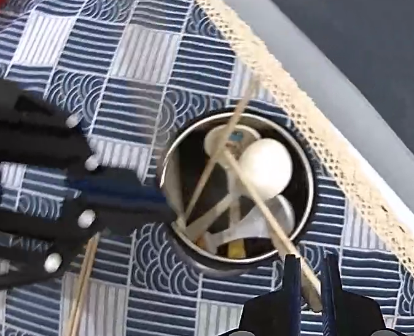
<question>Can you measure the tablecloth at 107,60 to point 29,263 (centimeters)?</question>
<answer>32.8 cm.</answer>
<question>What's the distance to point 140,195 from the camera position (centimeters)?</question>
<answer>19.2 cm.</answer>
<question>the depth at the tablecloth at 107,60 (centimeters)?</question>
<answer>43.7 cm.</answer>
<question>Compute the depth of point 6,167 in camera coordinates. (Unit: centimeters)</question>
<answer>40.2 cm.</answer>
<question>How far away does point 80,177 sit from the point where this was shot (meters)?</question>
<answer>0.188 m.</answer>
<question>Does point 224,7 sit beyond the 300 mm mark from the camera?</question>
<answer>Yes.</answer>
